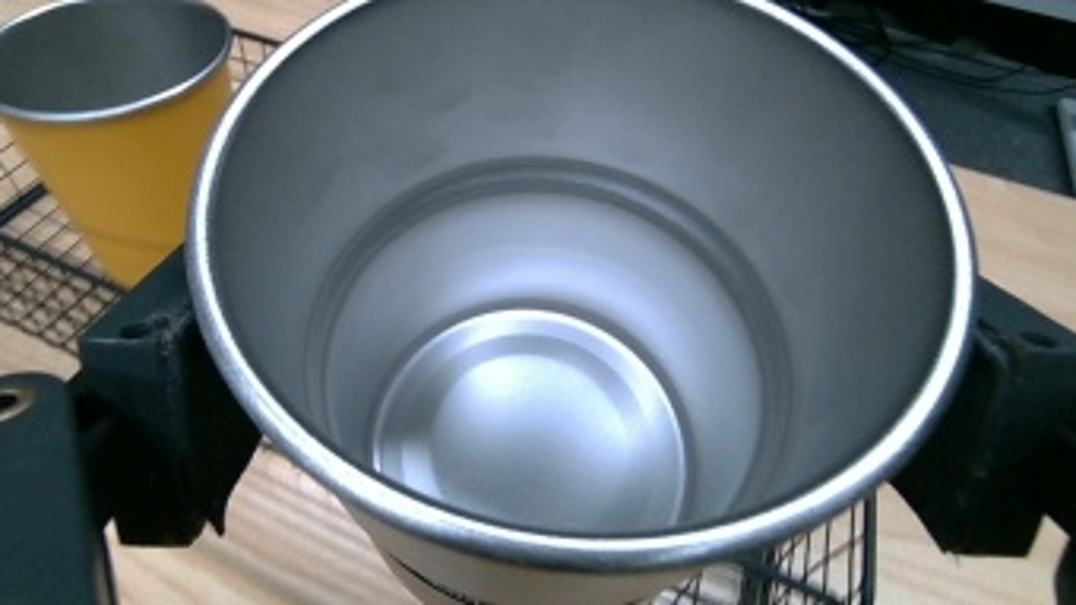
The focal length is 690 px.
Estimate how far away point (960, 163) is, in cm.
145.6
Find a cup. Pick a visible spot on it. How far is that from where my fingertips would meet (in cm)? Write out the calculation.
Where the fingertips would meet: at (540, 264), depth ~ 11.2 cm
Cup: at (99, 74), depth ~ 27.6 cm
Ahead = object depth - fingertip depth = 27.6 - 11.2 = 16.4 cm
Right of the fingertips ~ -16.5 cm
Down from the fingertips ~ -6.7 cm
Straight-line distance = sqrt(ahead**2 + right**2 + down**2) = sqrt(16.4**2 + (-16.5)**2 + (-6.7)**2) = 24.2 cm
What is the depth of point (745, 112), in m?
0.09
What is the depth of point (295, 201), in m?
0.09
